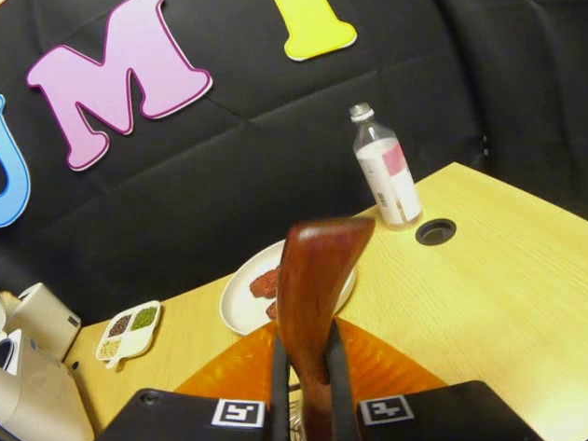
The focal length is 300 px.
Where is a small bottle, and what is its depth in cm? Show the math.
Position in the image: (387, 169)
Opposite edges: (363, 174), (405, 156)
Size in the image = √((405 - 363)² + (174 - 156)²) = 46 px
Physical size ≈ 5.8 cm
Distance = focal length · physical size / size in the image = 300 · 5.8 / 46 = 37.8 cm
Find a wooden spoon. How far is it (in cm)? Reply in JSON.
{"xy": [314, 295], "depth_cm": 9.7}
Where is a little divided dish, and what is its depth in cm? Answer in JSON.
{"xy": [128, 330], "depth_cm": 42.7}
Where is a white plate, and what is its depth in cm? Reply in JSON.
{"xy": [244, 299], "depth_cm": 40.5}
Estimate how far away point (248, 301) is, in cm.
39.9
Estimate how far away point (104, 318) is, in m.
0.591
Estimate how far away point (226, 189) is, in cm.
57.6
